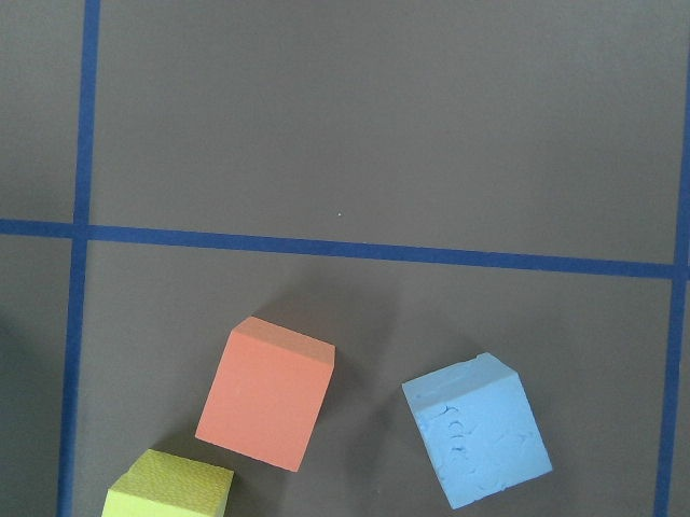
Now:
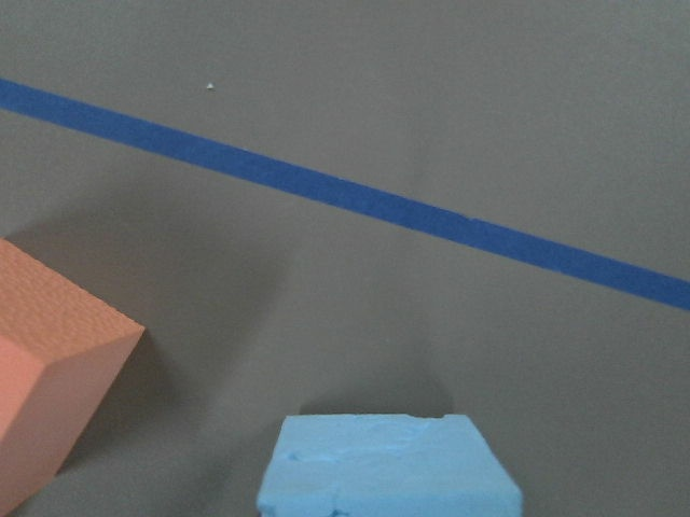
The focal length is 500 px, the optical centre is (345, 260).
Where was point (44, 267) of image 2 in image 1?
[276, 326]
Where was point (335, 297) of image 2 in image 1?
[427, 308]
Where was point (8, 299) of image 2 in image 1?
[291, 344]
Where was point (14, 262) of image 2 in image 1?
[269, 327]
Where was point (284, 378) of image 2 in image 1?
[409, 356]
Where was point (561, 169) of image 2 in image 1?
[528, 217]
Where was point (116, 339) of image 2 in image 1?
[332, 353]
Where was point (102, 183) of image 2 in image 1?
[296, 276]
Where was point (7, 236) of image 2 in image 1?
[252, 314]
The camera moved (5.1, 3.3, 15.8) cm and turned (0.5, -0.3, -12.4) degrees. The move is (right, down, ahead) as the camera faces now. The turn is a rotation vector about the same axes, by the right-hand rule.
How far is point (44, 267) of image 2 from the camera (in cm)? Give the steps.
Same point in image 1: (276, 326)
Lens distortion: small
Corrected for the turn = (276, 326) rotated by (-0.5, 0.3, 12.4) degrees = (266, 314)
Disparity in x = 266 - 44 = 222 px
Pixels from centre = 266 - 345 = -79 px
Depth = (focal length * move right - pixels from centre * move ahead) / disparity = (500 * 5.1 - (-79) * 15.8) / 222 = (2550 - (-1248.2)) / 222 = 3798.2 / 222 = 17.1 cm
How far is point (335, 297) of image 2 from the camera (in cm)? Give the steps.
Same point in image 1: (427, 308)
Lens distortion: small
Corrected for the turn = (427, 308) rotated by (-0.5, 0.3, 12.4) degrees = (417, 329)
Disparity in x = 417 - 335 = 82 px
Pixels from centre = 417 - 345 = 72 px
Depth = (focal length * move right - pixels from centre * move ahead) / disparity = (500 * 5.1 - 72 * 15.8) / 82 = (2550 - 1137.6) / 82 = 1412.4 / 82 = 17.2 cm
